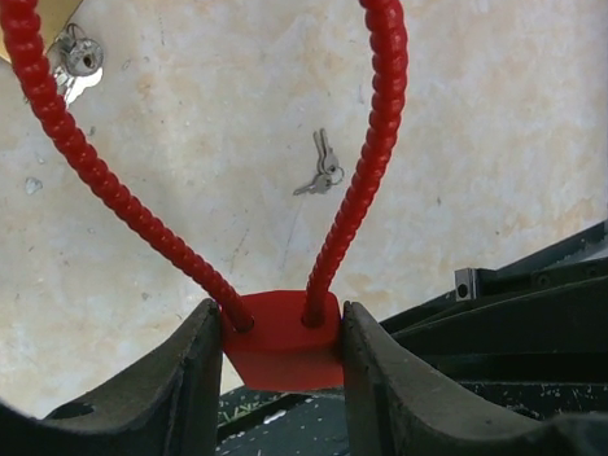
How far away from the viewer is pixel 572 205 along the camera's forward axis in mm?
563

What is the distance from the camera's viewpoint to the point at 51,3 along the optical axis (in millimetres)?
246

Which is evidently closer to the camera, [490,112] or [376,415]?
[376,415]

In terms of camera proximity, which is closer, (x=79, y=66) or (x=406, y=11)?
(x=79, y=66)

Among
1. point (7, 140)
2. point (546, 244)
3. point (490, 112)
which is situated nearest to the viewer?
point (7, 140)

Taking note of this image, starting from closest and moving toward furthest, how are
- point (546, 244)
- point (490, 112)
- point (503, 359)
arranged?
point (503, 359) → point (490, 112) → point (546, 244)

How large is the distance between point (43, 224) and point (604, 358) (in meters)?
0.262

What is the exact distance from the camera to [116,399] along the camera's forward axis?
3.02 inches

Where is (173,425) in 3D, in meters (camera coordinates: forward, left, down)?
(0.076, 0.020, 0.030)

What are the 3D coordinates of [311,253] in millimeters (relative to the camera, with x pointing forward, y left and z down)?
(373, -5, 19)

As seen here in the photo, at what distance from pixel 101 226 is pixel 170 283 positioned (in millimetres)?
56

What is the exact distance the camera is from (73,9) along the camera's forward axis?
0.252 m

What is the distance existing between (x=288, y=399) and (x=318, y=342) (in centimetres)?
26.2

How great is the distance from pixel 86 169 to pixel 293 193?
0.855ft

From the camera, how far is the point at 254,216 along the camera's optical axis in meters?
0.343

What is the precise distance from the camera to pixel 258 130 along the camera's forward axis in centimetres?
33.7

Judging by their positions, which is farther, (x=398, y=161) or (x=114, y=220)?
(x=398, y=161)

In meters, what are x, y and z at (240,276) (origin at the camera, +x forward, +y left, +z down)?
(0.342, 0.043, 0.033)

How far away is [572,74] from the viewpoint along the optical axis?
0.534 metres

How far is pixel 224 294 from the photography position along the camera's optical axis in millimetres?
127

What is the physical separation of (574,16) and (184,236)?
459 mm

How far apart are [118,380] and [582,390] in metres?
0.129

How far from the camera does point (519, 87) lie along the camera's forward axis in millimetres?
487
